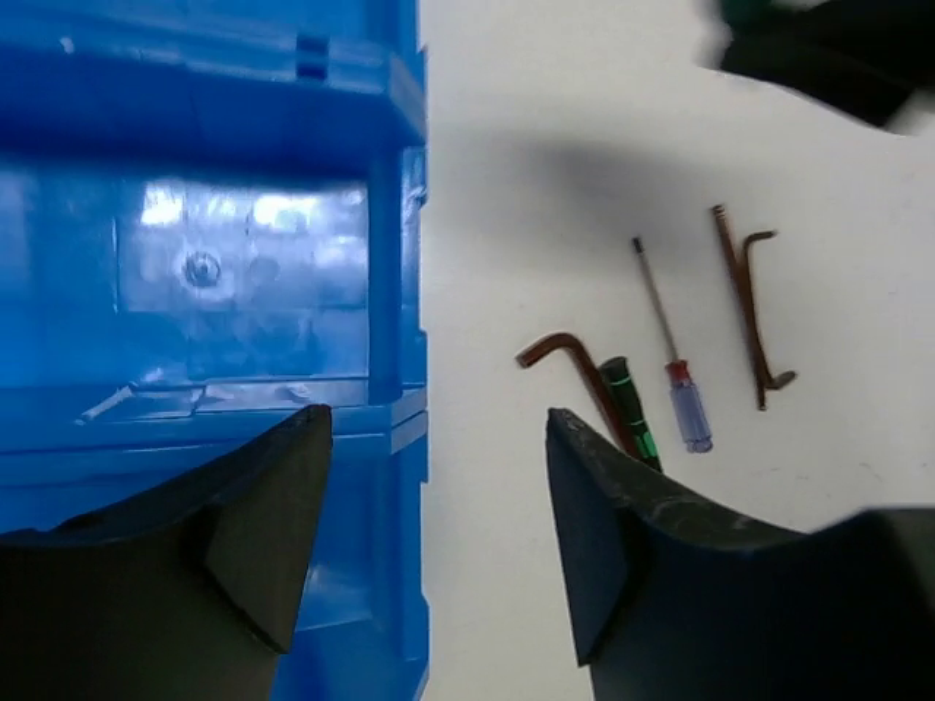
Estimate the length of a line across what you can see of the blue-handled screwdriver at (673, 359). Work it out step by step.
Physical size ~ 17.0 cm
Edge pixels: (637, 239), (701, 451)
Size in pixels = sqrt((701 - 637)**2 + (451 - 239)**2) = 221 px
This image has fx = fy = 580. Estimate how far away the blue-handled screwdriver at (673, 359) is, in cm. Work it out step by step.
Distance = focal length * physical size / size in pixels = 580 * 17.0 / 221 = 44.6 cm
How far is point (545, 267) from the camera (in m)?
0.398
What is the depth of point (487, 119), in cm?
37.8
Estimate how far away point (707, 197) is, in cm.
44.7
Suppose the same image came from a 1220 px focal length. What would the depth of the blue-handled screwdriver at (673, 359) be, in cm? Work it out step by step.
Distance = focal length * physical size / size in pixels = 1220 * 17.0 / 221 = 93.8 cm
